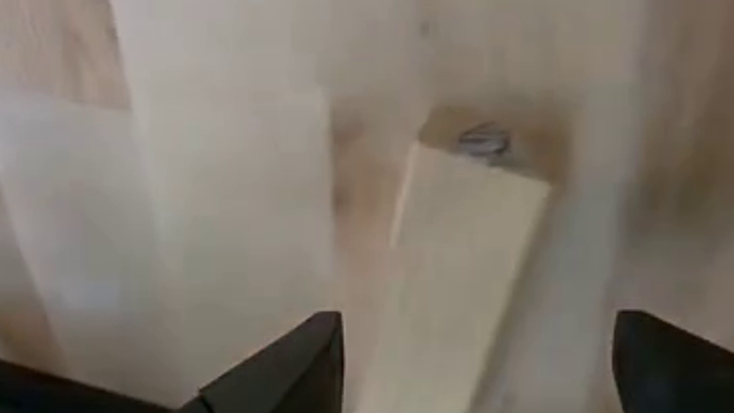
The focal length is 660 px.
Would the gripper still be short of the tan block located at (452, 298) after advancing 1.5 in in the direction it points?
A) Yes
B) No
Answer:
B
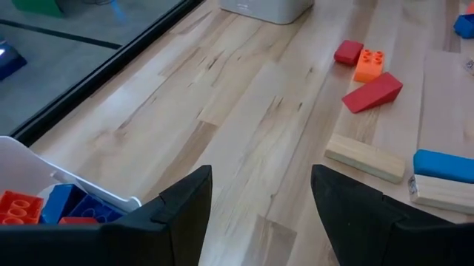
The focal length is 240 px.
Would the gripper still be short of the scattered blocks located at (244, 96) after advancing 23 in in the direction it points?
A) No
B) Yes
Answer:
A
